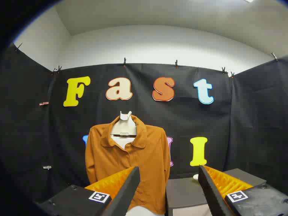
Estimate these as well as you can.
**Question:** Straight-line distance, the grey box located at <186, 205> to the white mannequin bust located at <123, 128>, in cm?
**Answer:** roughly 51 cm

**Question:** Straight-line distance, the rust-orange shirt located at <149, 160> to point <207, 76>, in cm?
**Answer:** roughly 105 cm

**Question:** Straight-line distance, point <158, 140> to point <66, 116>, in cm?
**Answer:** roughly 90 cm

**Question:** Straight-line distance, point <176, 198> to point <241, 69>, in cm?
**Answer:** roughly 186 cm

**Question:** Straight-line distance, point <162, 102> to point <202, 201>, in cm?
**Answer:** roughly 88 cm

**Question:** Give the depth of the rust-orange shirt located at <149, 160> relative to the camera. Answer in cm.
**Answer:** Its depth is about 54 cm.

